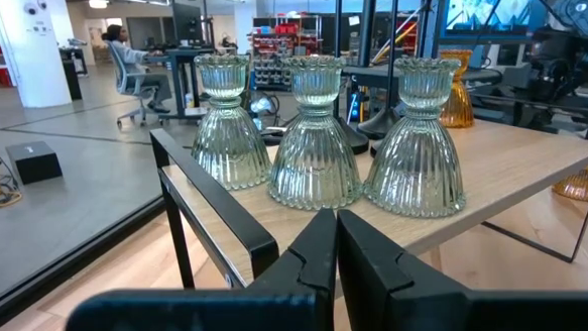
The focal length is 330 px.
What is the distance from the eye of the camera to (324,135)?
0.199 meters

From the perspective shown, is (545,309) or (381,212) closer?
(545,309)

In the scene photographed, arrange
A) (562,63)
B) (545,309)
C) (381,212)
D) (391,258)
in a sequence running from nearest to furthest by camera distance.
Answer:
(545,309)
(391,258)
(381,212)
(562,63)

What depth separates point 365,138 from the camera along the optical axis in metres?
0.298

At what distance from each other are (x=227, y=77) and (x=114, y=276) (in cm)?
26.5

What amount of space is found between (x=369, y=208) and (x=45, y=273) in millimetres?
352

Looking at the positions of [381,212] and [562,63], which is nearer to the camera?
[381,212]

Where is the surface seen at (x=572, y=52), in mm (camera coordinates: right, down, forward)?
(445, -180, 499)

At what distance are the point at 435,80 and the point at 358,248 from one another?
0.475 feet

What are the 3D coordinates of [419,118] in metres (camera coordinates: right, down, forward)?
(0.076, -0.028, 0.195)

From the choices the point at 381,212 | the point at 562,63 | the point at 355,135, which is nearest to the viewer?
the point at 381,212

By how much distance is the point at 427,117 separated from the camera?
193 millimetres

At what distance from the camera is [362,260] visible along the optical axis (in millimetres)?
72

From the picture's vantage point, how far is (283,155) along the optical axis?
207 mm

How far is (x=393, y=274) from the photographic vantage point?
0.063 metres

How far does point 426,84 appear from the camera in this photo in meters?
0.188

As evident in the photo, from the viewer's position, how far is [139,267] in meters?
0.362

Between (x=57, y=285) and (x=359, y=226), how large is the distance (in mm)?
378

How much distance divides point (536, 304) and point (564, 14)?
2.175 feet

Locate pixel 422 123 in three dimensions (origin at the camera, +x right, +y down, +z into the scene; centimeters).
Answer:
(7.7, -2.5, 19.2)

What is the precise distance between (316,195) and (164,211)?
34.0 cm

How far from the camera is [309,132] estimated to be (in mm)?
199

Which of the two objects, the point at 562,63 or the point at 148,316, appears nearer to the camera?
the point at 148,316
